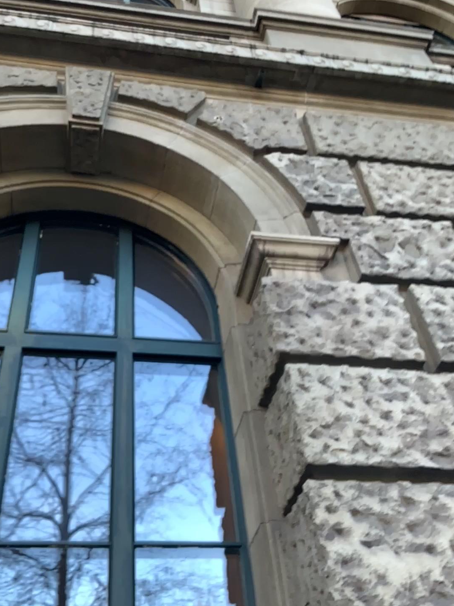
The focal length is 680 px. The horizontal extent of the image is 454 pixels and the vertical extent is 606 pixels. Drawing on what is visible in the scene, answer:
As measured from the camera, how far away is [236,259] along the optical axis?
3.60 metres

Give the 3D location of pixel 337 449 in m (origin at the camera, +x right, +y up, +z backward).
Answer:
(0.39, -0.52, -2.45)

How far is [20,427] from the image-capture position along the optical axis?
304 centimetres

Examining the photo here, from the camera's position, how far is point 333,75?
443cm

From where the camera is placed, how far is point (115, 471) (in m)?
2.89

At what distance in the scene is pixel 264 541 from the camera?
104 inches

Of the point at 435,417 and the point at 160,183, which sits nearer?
the point at 435,417

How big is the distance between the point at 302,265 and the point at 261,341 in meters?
0.42

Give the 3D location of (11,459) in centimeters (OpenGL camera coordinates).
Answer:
(-93, -67, -291)

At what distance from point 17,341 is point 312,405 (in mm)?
1528

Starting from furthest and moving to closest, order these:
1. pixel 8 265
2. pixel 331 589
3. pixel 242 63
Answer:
pixel 242 63 > pixel 8 265 > pixel 331 589

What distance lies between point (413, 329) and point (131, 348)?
1.35m

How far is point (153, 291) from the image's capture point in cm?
461

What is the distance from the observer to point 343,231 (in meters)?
3.40

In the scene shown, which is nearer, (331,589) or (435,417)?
(331,589)

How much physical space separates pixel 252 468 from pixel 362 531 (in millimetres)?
704

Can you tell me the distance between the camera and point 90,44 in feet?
13.4

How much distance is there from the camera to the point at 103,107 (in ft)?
12.8

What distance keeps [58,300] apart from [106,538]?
2.37 metres

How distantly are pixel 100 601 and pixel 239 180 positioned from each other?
2.12 m

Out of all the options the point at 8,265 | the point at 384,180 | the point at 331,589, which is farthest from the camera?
the point at 8,265

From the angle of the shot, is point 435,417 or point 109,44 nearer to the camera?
point 435,417

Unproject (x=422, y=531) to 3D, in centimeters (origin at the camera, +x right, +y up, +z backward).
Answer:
(64, -75, -227)
